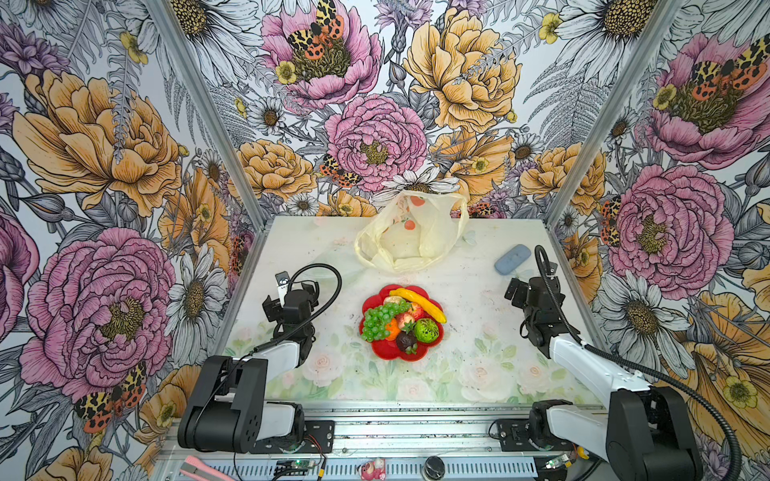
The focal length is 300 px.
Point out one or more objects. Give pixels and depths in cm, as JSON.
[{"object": "grey-blue oval case", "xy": [509, 261], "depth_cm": 106.8}]
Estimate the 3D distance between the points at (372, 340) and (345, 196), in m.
0.579
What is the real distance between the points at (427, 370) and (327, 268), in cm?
40.6
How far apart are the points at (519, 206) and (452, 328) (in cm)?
61.0
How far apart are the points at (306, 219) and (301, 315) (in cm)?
61.3
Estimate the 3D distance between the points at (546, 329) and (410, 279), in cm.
51.0
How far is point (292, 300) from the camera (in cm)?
70.5
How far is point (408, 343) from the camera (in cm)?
86.0
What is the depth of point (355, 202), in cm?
121.2
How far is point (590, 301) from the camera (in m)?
1.045
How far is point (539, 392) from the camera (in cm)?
82.4
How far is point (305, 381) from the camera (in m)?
0.849
